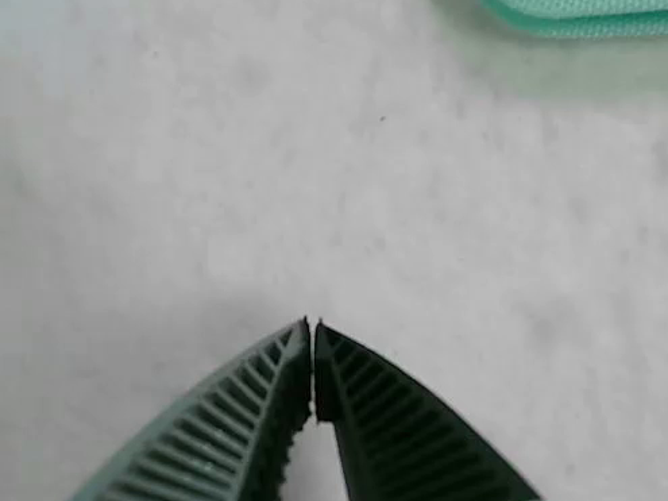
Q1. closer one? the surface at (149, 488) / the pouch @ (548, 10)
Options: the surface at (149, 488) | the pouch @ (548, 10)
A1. the surface at (149, 488)

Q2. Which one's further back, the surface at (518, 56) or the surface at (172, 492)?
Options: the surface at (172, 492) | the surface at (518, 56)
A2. the surface at (518, 56)

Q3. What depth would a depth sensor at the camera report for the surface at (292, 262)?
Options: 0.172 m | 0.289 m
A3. 0.172 m

